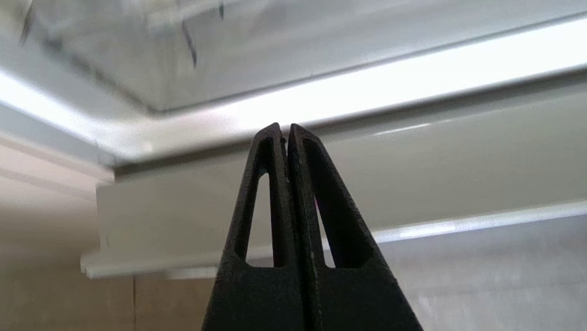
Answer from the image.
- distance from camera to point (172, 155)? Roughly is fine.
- approximately 26 cm
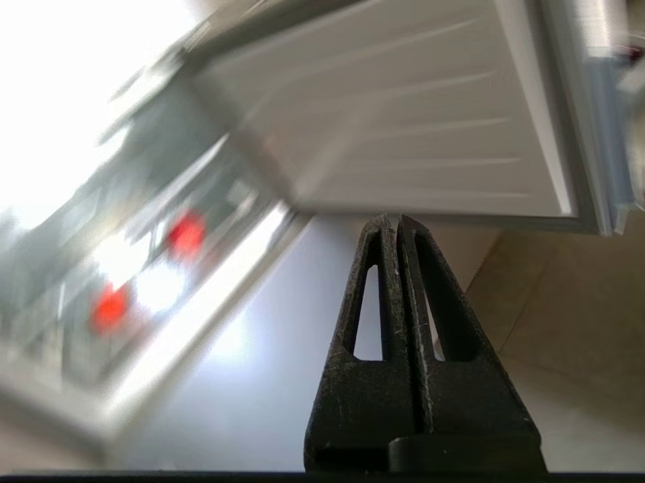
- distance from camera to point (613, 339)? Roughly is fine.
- approximately 117 cm
